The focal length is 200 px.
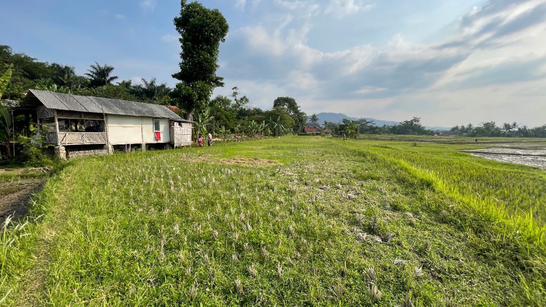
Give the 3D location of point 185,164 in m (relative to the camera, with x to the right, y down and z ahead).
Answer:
(-4.23, 0.53, 9.71)

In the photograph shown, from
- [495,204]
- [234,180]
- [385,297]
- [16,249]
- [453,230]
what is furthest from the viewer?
[234,180]

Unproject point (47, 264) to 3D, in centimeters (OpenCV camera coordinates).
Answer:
(-295, 145, 263)

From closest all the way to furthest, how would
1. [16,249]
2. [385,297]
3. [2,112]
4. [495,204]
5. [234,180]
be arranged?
[385,297]
[16,249]
[495,204]
[234,180]
[2,112]

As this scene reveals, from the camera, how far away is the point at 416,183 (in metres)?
6.23

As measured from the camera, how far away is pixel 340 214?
4.23 meters

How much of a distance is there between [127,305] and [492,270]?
14.5 feet

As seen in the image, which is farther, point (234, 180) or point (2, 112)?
point (2, 112)

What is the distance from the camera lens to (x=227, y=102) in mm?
45656

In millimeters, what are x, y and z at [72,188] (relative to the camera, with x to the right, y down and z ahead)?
(-5583, 978, 5598)

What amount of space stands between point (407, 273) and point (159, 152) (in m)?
16.8

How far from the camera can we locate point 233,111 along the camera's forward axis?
46094mm

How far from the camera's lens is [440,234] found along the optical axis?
3.50m

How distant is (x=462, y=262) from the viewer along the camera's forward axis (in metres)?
2.78

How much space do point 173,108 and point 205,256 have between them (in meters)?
39.1

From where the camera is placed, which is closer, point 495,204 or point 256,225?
point 256,225

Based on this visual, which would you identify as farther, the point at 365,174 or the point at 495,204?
the point at 365,174

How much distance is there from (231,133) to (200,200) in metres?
34.4

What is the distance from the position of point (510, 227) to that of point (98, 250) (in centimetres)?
658

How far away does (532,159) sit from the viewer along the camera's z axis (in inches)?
607

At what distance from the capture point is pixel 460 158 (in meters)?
15.2

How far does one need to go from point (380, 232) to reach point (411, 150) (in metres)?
20.1

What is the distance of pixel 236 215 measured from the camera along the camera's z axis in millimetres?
4102
